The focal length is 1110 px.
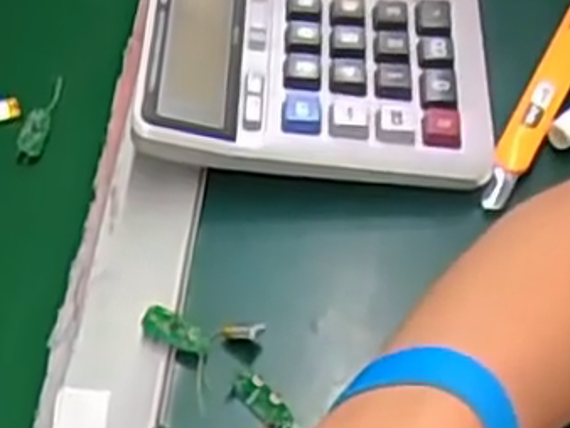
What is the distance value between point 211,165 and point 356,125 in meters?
0.064

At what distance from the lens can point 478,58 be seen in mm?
501

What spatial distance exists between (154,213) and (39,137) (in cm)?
7.9

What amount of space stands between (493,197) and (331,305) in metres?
0.086

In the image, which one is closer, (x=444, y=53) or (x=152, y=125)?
(x=152, y=125)

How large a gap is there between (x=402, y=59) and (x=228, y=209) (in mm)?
103

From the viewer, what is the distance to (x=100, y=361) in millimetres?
436

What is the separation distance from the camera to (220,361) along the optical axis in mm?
438

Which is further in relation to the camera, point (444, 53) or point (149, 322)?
point (444, 53)

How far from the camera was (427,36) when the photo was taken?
50.7cm

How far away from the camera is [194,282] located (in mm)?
462

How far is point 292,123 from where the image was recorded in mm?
468

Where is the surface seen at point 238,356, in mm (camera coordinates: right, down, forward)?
(-18, 56, 442)

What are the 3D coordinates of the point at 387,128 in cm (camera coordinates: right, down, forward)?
(4.4, -3.6, 47.3)

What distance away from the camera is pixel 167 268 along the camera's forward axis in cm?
46.0

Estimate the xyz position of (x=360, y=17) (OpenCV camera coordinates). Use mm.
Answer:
(34, -90, 506)

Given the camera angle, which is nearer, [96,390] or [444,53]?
[96,390]

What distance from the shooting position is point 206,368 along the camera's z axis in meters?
0.435

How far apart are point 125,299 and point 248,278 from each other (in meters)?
0.053

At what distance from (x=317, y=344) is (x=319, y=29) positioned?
14.7 cm

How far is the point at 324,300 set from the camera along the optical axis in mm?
460
